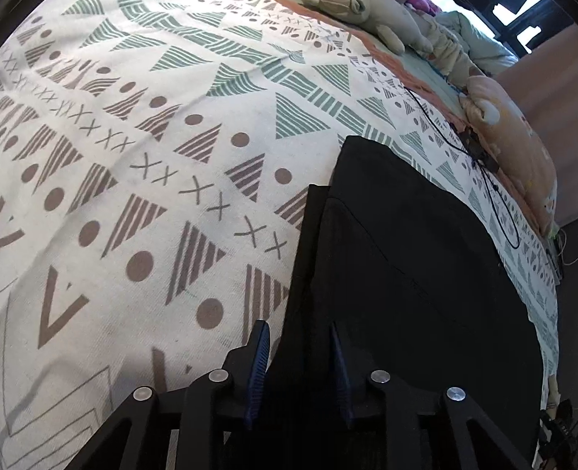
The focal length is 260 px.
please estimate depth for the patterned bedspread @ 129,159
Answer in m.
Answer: 0.149 meters
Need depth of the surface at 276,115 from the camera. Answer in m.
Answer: 0.233 meters
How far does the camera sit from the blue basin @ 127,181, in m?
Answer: can't see any blue basin
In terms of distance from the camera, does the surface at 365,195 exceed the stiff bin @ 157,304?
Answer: not found
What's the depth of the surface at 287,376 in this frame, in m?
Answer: 0.122 meters
